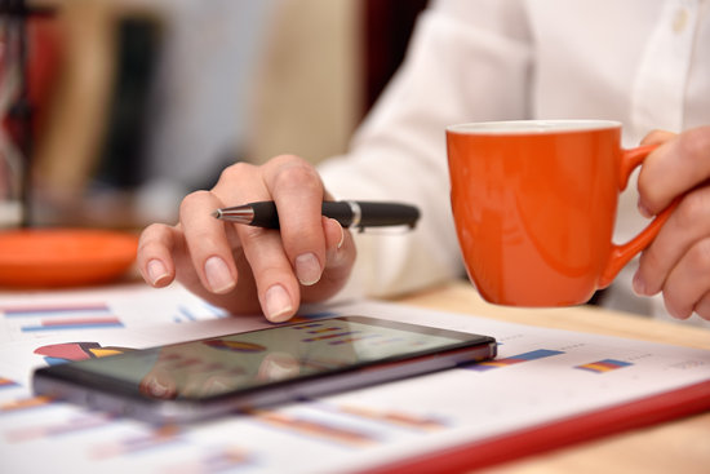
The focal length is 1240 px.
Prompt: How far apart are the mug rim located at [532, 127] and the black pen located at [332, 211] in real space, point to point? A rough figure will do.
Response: about 5 in

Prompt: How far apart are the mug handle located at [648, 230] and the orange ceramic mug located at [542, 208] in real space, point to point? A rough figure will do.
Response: about 2 in

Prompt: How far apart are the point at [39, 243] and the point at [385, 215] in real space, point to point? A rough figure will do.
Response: about 12 in

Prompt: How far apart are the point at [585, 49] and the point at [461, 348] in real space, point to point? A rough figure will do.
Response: about 14 in

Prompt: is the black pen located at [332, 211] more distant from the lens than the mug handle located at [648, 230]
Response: yes

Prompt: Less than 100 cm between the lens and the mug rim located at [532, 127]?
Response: yes

